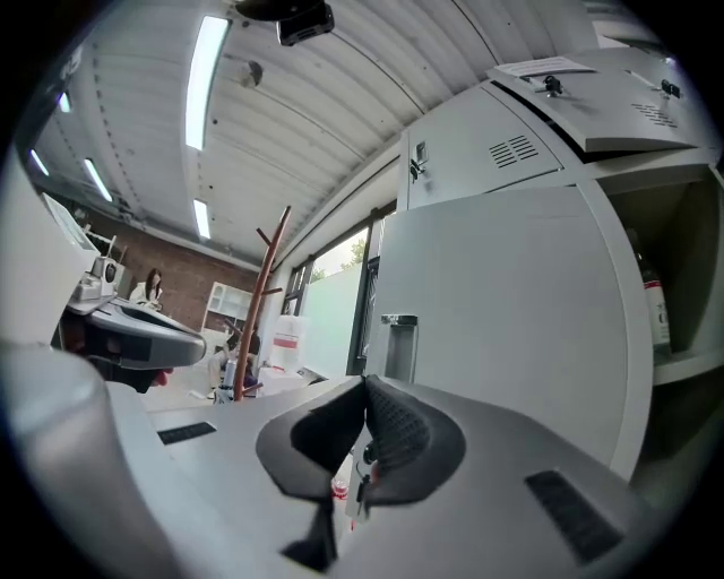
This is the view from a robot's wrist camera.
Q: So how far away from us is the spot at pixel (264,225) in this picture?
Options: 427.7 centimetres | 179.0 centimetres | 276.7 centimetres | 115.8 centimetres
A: 276.7 centimetres
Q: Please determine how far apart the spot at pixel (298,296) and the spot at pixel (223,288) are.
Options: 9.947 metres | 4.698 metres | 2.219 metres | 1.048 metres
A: 2.219 metres
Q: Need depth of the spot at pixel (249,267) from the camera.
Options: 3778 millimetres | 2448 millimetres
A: 3778 millimetres
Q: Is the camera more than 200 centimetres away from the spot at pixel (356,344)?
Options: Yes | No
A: No
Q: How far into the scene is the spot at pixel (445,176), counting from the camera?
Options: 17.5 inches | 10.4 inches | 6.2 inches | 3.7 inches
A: 10.4 inches
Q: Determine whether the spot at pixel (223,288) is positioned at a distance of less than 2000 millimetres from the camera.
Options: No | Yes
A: No
